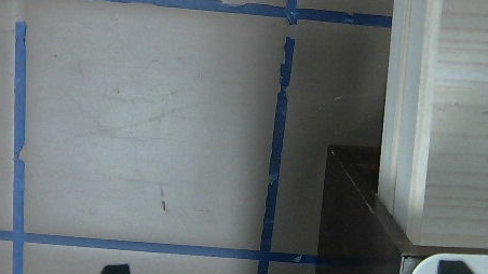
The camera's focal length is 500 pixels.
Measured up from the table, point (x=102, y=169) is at 0 cm.
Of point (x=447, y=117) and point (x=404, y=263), point (x=404, y=263) is higher.
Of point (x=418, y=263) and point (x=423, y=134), point (x=423, y=134) is lower.
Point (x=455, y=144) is 12 cm above the table.
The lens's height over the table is 45 cm.
